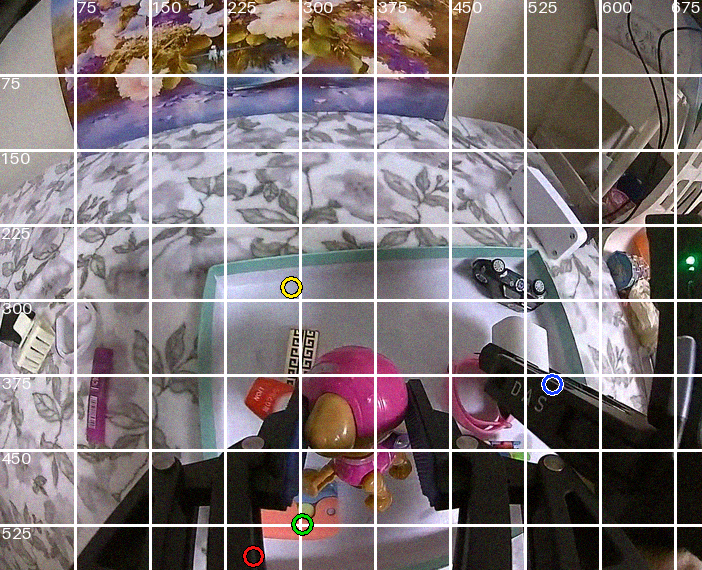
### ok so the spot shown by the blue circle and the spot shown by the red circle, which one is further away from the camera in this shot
spot shown by the blue circle

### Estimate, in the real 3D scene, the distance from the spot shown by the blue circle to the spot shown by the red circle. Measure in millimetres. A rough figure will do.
103

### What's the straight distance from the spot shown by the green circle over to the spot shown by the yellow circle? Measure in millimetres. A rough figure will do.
172

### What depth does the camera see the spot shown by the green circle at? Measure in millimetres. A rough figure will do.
134

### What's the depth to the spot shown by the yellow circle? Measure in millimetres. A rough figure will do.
232

